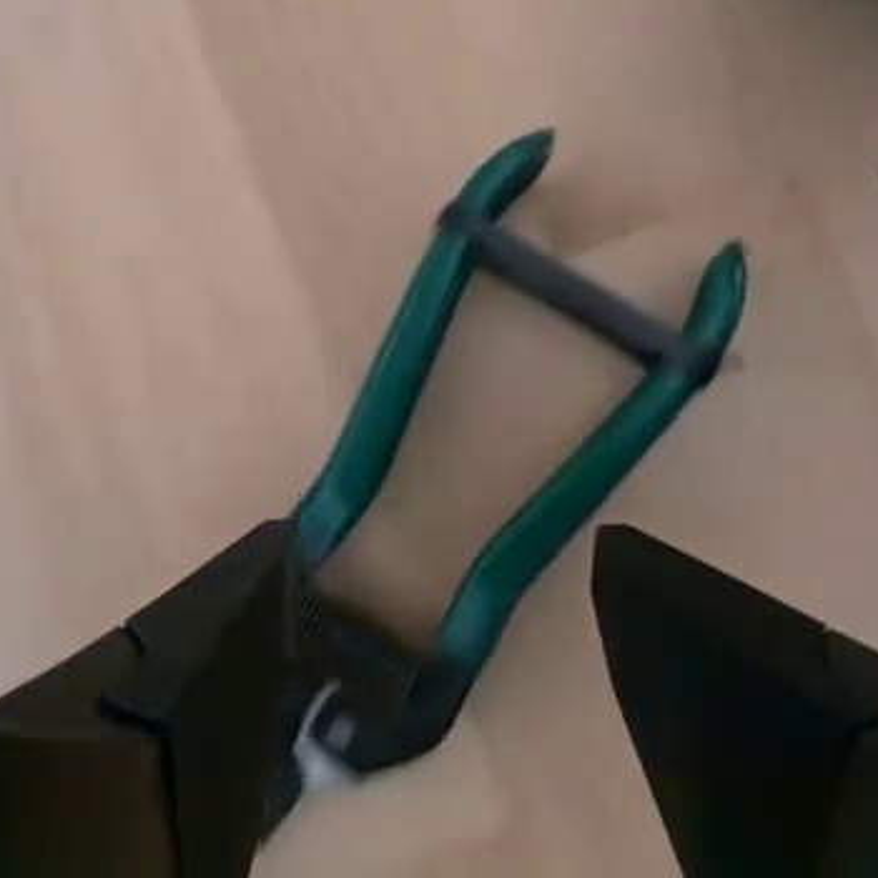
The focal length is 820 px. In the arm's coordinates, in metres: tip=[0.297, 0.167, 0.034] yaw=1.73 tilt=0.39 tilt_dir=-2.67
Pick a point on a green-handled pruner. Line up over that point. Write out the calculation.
Green-handled pruner: at (578, 487)
Where the gripper would land: (463, 526)
Gap right in the picture ~ 0.021 m
Gap up in the picture ~ 0.008 m
Picture right, in the arm's axes = (cos(yaw), sin(yaw)) = (cos(1.73), sin(1.73)) = (-0.159, 0.987)
Picture up, in the arm's axes = (-sin(yaw), cos(yaw)) = (-0.987, -0.159)
Move = gap right * picture right + gap up * picture up = 0.021 * (-0.159, 0.987) + 0.008 * (-0.987, -0.159) = (-0.011, 0.019) m
Goal = tip + move = (0.297, 0.167) + (-0.011, 0.019) = (0.286, 0.186) m
Distance to move = sqrt((-0.011)**2 + 0.019**2) = 0.022 m
Lined up already (within 0.02 m)? 0.022 >= 0.02, so no
